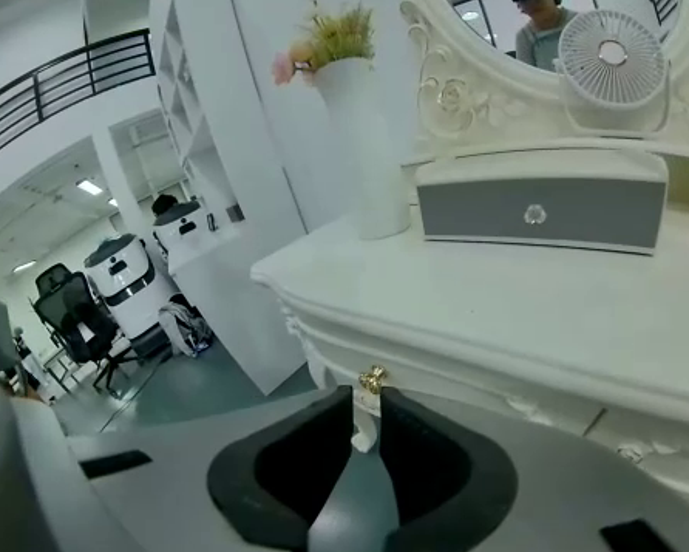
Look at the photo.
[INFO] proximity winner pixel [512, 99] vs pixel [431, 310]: pixel [431, 310]
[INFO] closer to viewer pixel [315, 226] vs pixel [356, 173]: pixel [356, 173]
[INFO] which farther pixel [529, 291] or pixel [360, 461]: pixel [360, 461]
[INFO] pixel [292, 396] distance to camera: 1049 millimetres
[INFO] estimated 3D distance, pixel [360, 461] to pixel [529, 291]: 854 millimetres
